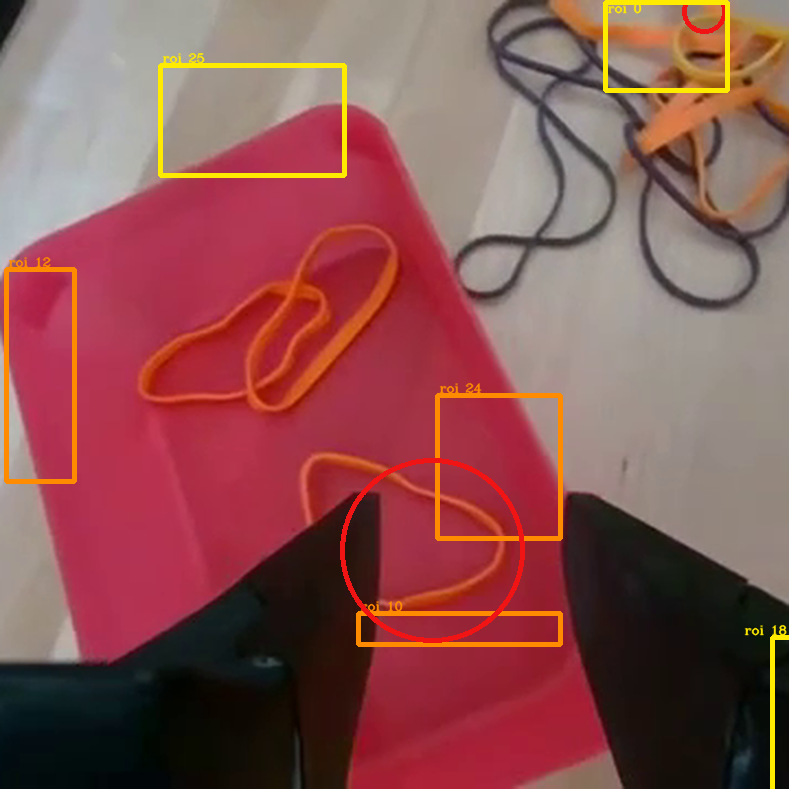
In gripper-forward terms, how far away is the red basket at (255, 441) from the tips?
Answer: 13.4 centimeters
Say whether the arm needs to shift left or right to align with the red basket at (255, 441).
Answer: left
